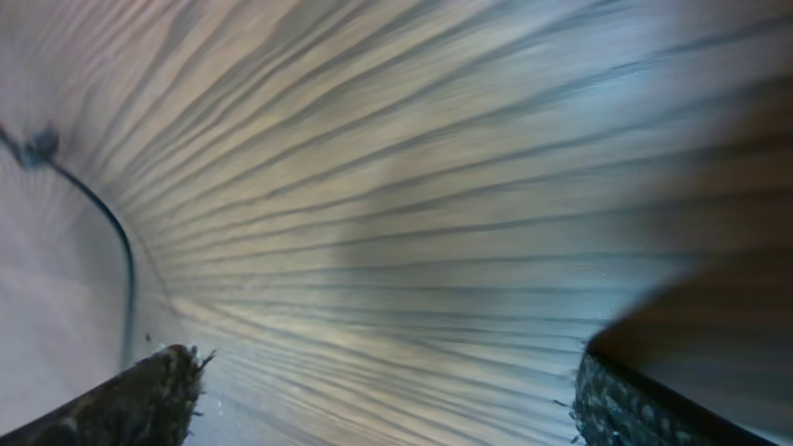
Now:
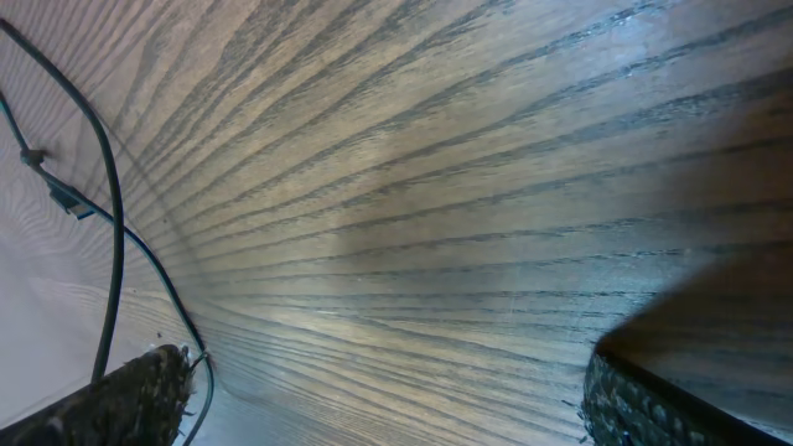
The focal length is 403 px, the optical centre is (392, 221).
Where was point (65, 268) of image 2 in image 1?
[45, 260]
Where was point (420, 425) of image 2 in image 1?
out of view
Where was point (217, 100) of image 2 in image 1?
[255, 85]
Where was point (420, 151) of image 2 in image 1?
[515, 153]
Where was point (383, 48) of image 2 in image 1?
[486, 30]
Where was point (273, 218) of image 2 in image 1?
[308, 220]
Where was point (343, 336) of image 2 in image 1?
[378, 354]
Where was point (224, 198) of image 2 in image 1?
[249, 195]
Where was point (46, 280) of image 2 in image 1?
[22, 272]
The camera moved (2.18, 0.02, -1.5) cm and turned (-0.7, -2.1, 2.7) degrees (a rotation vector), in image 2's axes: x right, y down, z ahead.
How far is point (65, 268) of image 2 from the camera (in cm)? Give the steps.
In image 1: (45, 260)
Lens distortion: small
Without the rotation = (45, 260) rotated by (0.7, 2.1, -2.7) degrees = (72, 269)
Shift in x = 72 - 65 = 7 px, too small to triangulate
Depth ≈ 46.0 cm
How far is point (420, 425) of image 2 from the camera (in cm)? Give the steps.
In image 1: out of view, so can't triangulate
Depth ≈ 15.4 cm
